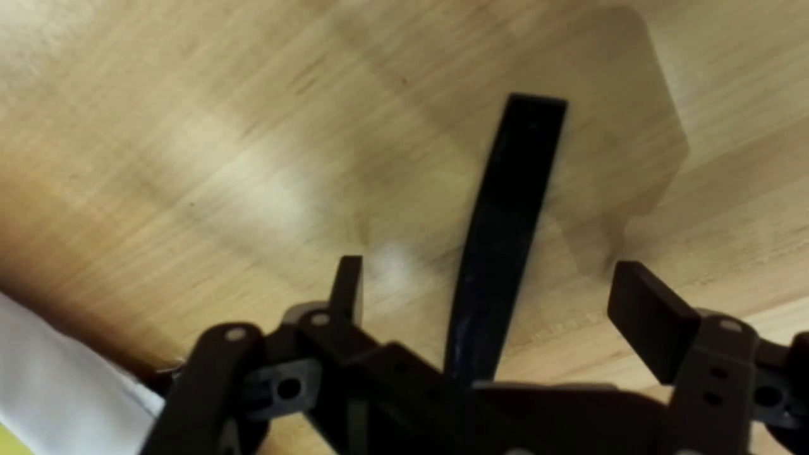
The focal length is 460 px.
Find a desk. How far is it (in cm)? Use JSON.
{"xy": [253, 127], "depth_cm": 13.8}
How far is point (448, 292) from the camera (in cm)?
17.7
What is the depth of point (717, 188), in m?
0.14
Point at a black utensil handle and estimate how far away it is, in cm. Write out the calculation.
Position in the image: (509, 215)
Edges: (468, 230), (529, 247)
Size in pixels = sqrt((529 - 468)^2 + (247 - 230)^2) = 63 px
Physical size: about 2.2 cm
Distance from the camera = focal length * physical size / size in pixels = 460 * 2.2 / 63 = 16.1 cm
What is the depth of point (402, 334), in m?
0.19
